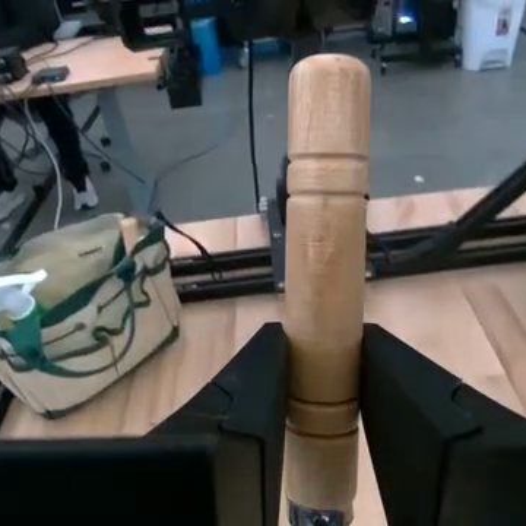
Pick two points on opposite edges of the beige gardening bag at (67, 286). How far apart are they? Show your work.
Real size ~ 17.3 cm
Opposite edges: (36, 237), (123, 373)
Size in the image = sqrt((123 - 36)**2 + (373 - 237)**2) = 161 px
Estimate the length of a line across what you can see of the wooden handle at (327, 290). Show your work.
Real size ~ 1.5 cm
Opposite edges: (286, 289), (362, 291)
Size in the image = sqrt((362 - 286)**2 + (291 - 289)**2) = 76 px
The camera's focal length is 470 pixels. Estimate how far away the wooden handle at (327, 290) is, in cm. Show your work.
Depth = focal length * real size / size in the image = 470 * 1.5 / 76 = 9.3 cm
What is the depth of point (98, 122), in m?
3.14
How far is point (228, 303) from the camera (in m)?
0.60
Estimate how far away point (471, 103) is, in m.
3.09
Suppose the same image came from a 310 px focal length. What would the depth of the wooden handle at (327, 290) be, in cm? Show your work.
Depth = focal length * real size / size in the image = 310 * 1.5 / 76 = 6.1 cm
